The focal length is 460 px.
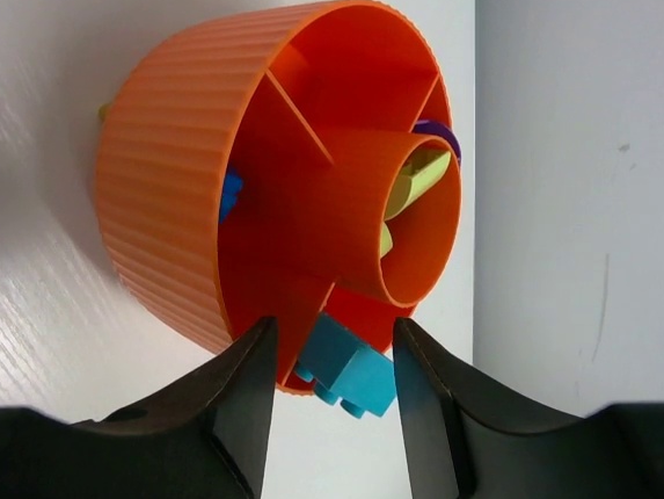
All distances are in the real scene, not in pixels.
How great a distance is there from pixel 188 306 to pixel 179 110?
0.06 meters

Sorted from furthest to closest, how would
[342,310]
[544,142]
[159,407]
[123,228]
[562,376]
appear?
1. [562,376]
2. [544,142]
3. [342,310]
4. [123,228]
5. [159,407]

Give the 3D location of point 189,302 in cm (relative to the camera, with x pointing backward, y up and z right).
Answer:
(-14.6, -1.7, -4.5)

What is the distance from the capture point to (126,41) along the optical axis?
7.32 inches

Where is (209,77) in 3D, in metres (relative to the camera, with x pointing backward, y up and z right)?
(-0.138, 0.051, -0.037)

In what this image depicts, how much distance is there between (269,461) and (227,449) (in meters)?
0.27

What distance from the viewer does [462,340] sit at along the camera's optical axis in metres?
0.61

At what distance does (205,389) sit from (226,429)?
0.39 inches

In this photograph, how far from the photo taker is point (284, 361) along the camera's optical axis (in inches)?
6.46

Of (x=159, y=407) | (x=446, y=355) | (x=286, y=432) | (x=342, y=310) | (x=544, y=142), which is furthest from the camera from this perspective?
(x=544, y=142)

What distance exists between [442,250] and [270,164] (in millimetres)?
78

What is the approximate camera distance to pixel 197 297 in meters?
0.14

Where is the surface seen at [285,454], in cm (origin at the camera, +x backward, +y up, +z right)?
(-33.6, -15.2, -3.4)

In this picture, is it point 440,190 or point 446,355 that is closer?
point 446,355

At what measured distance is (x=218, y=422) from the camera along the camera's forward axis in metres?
0.07

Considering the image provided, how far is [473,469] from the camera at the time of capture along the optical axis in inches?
2.42

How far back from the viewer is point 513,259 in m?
0.60

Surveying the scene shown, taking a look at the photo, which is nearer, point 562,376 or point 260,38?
point 260,38

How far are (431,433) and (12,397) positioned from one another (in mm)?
175

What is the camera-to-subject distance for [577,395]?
0.65m

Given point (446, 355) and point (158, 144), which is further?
point (158, 144)

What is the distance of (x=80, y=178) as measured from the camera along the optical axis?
0.600ft

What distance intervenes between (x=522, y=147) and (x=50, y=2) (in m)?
0.48
